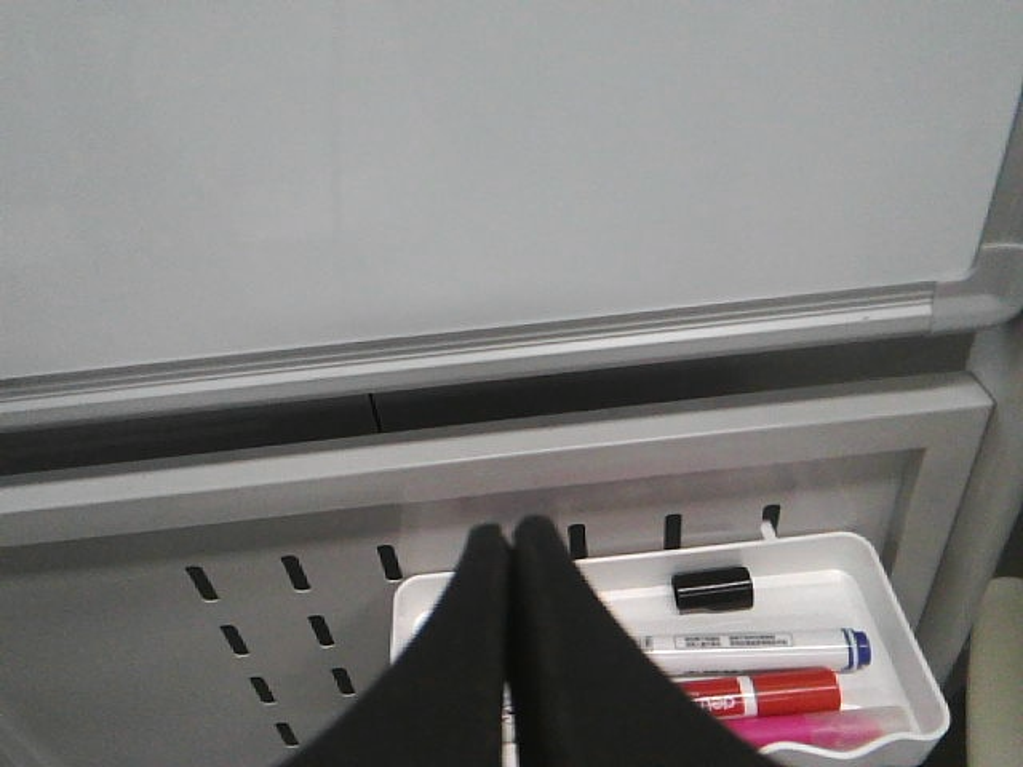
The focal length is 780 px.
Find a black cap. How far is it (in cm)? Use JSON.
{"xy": [710, 592], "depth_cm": 32.3}
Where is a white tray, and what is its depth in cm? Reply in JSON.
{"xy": [894, 614], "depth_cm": 30.5}
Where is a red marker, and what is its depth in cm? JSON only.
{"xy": [750, 692], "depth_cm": 28.8}
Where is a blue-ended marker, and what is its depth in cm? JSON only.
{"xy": [750, 647], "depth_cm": 30.3}
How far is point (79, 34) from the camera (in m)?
0.206
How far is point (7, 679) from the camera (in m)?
0.368
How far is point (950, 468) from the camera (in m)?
0.310
